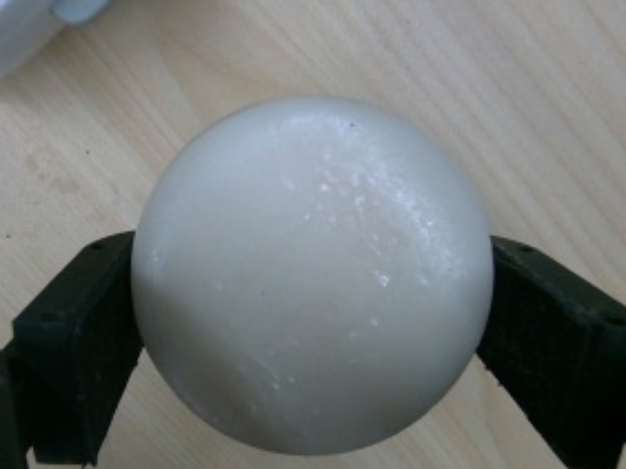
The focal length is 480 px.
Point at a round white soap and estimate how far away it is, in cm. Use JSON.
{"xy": [311, 265], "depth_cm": 7.2}
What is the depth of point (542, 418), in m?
0.07
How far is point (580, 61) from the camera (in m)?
0.17
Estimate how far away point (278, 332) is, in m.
0.07
